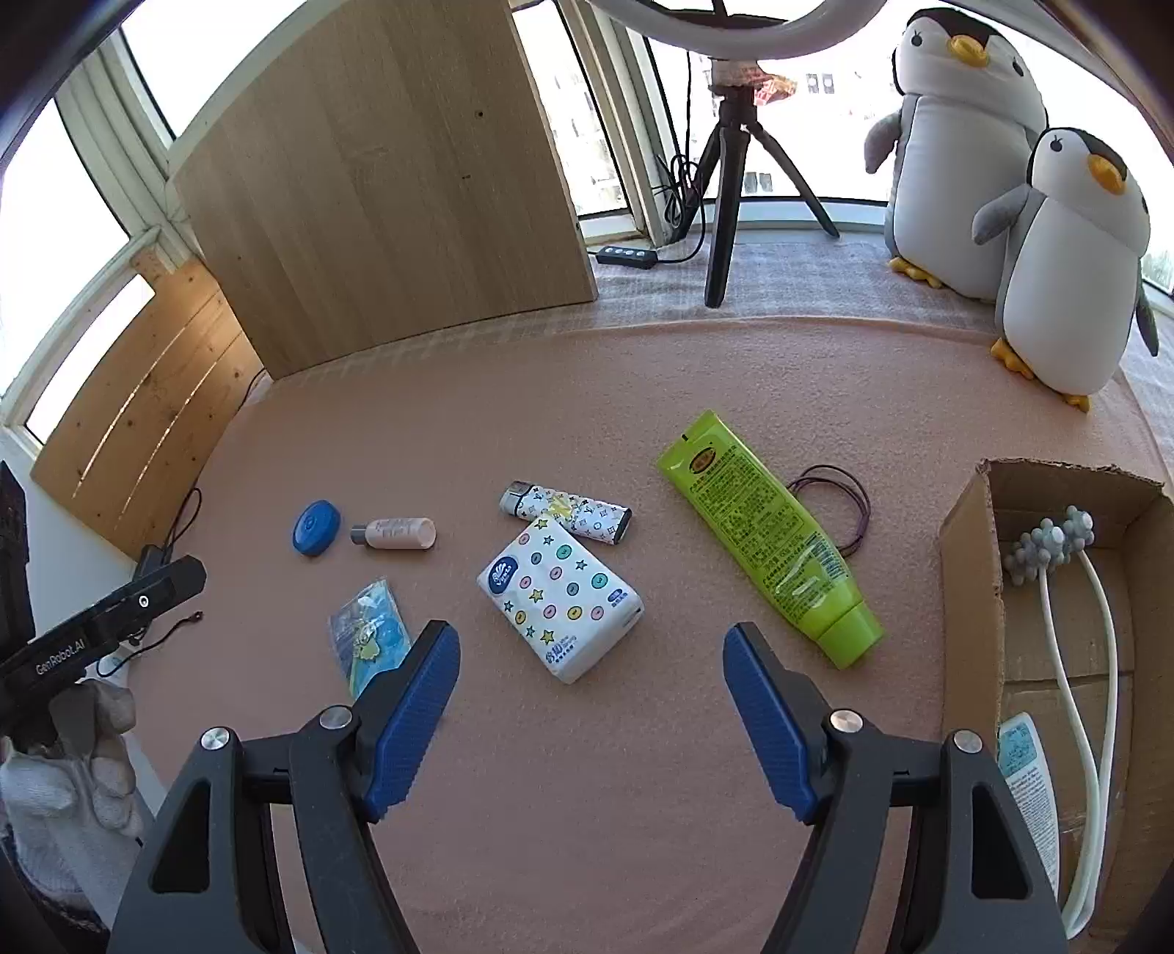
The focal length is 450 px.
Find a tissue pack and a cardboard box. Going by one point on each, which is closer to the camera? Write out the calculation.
Tissue pack: pixel (560, 609), depth ≈ 21.0 cm
Cardboard box: pixel (968, 529), depth ≈ 15.0 cm
Comparison: 15.0 < 21.0
Closer: cardboard box
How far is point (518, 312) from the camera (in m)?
0.42
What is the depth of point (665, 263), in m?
0.40
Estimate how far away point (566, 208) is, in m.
0.33
